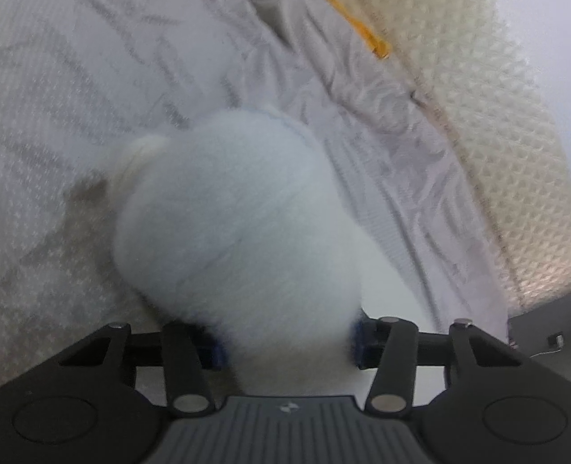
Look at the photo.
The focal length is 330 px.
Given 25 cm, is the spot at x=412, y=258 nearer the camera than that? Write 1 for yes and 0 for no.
0
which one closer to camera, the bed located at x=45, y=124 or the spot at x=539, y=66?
the bed located at x=45, y=124
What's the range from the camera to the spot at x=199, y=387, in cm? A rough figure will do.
7 cm
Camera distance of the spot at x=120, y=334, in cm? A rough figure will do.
9 cm
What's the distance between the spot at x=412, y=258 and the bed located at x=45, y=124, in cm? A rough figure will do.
55 cm
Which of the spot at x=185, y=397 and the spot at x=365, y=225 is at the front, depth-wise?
the spot at x=185, y=397
